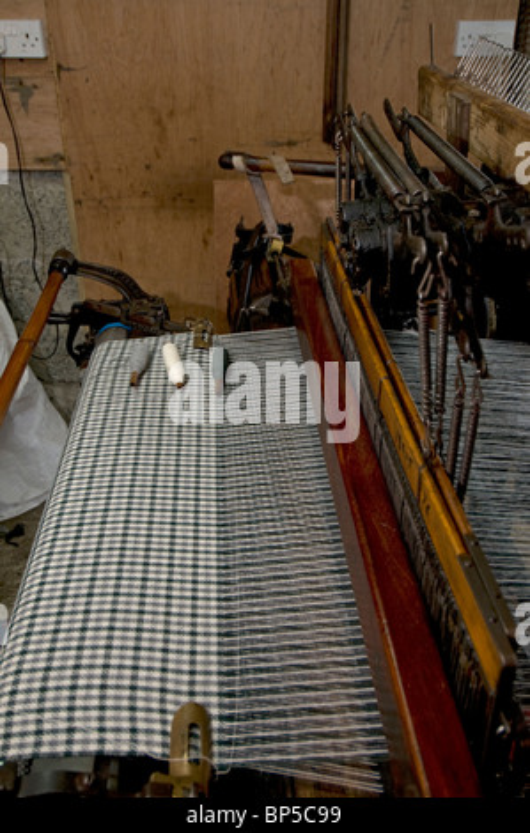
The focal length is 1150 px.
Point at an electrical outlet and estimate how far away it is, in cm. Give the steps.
Location: (483, 31)
Opposite edges: (456, 38), (514, 27)
Size in the image = sqrt((514 - 456)^2 + (38 - 27)^2) = 59 px
Physical size: about 14.6 cm
Distance from the camera = focal length * physical size / size in the image = 1150 * 14.6 / 59 = 284.6 cm
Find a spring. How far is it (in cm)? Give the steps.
Location: (442, 364)
Opposite edges: (440, 454), (444, 289)
Size in the image = sqrt((444 - 440)^2 + (454 - 289)^2) = 165 px
Physical size: about 19.2 cm
Distance from the camera = focal length * physical size / size in the image = 1150 * 19.2 / 165 = 133.8 cm
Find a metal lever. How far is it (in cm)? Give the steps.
Location: (188, 754)
Opposite edges: (181, 796), (195, 704)
Size in the image = sqrt((195 - 181)^2 + (796 - 704)^2) = 93 px
Physical size: about 10.2 cm
Distance from the camera = focal length * physical size / size in the image = 1150 * 10.2 / 93 = 126.1 cm
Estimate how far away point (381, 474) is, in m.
1.56
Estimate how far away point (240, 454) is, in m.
1.76
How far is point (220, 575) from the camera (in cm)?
151.9
